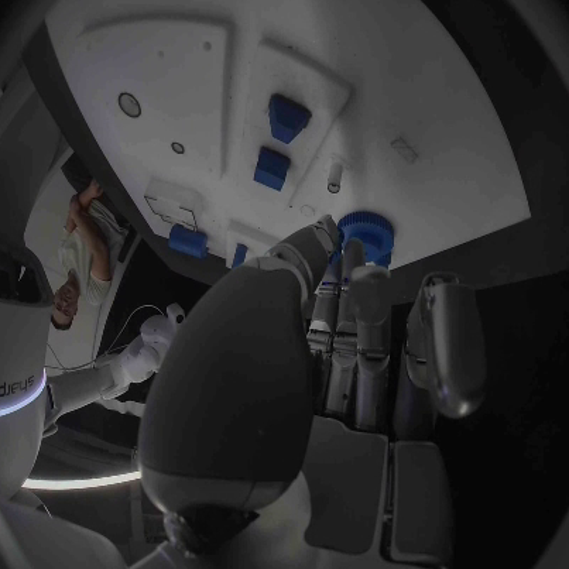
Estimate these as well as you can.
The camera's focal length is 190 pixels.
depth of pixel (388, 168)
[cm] 11 cm
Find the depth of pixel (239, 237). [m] 0.25 m
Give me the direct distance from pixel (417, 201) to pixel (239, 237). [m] 0.20 m
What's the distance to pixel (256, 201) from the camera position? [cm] 19 cm
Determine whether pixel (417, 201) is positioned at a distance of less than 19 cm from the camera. yes
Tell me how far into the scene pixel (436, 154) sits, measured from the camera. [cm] 9 cm
